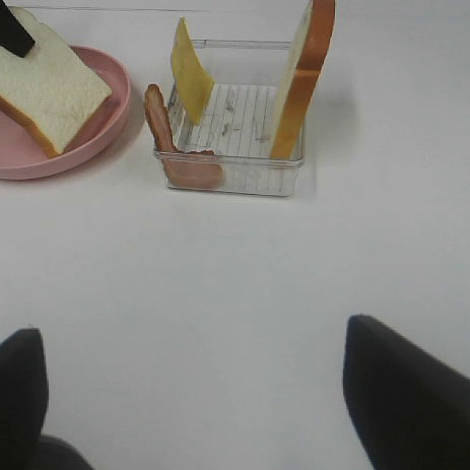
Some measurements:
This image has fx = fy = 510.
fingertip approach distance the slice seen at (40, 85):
422 mm
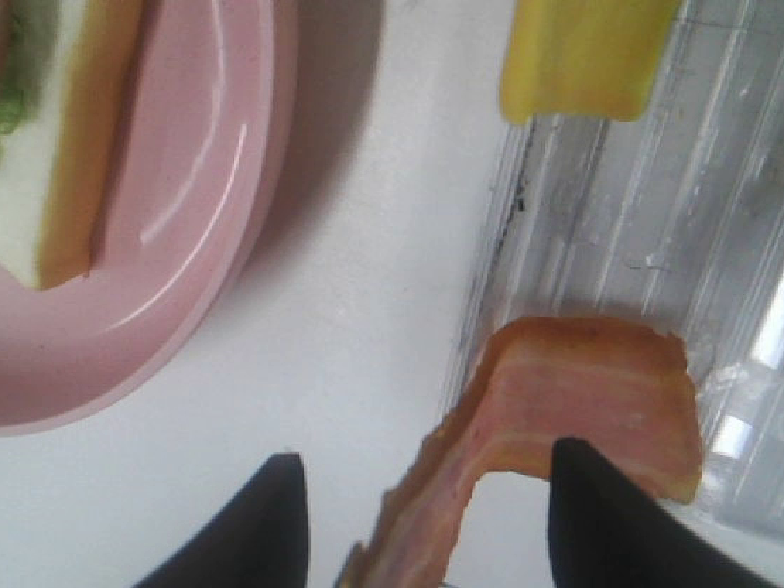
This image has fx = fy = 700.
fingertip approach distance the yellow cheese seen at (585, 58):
26 mm
